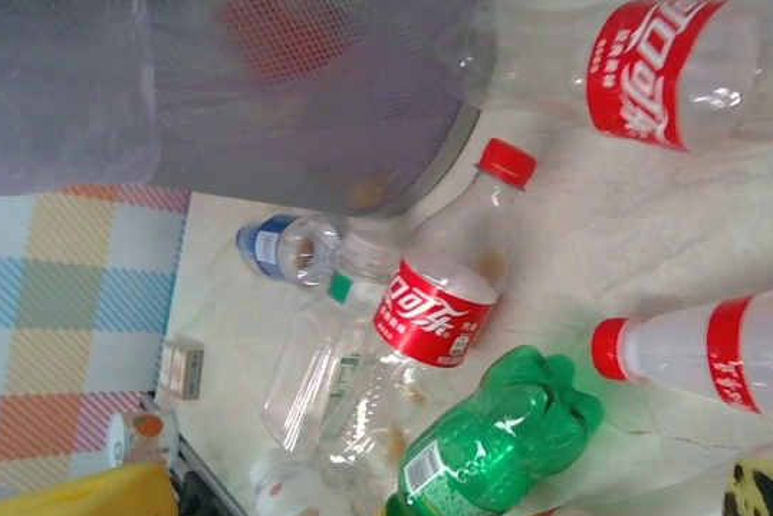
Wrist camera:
If the photo is trimmed a little at a time from the top, which of the green plastic bottle seen at (523,427) or the red cap seen at (505,160) gets cut off first?
Answer:
The red cap.
Would pulling the green plastic bottle seen at (523,427) to the left bring it closer to the centre of the photo?
Answer:
Yes.
Gust hitting the red cap seen at (505,160) on its centre-facing side: would it move left or right in the photo?
Answer:
Right.
To centre the green plastic bottle seen at (523,427) in the photo, should the green plastic bottle seen at (523,427) be slid right or left, as seen from the camera?
Answer:
Left.
Sweeping a ruler's edge bottom-to-top across the picture, which object does it meet first, the green plastic bottle seen at (523,427) or the red cap seen at (505,160)?
Answer:
The green plastic bottle.
